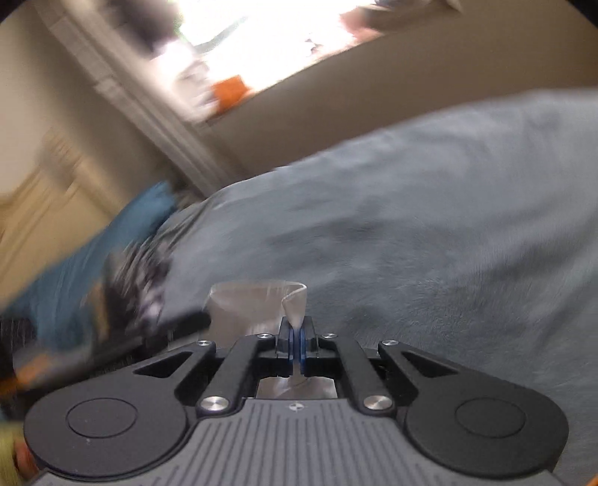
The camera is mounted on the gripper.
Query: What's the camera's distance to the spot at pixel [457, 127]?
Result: 13.1 inches
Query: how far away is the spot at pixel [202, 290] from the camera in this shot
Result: 17.4 inches
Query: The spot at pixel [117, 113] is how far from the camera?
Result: 47.1 inches
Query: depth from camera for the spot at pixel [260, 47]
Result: 59.5 inches
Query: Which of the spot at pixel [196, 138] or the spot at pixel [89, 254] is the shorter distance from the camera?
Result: the spot at pixel [89, 254]
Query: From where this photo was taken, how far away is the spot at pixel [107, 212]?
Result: 47.5 inches
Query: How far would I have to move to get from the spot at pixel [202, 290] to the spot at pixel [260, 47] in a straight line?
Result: 72.1 inches
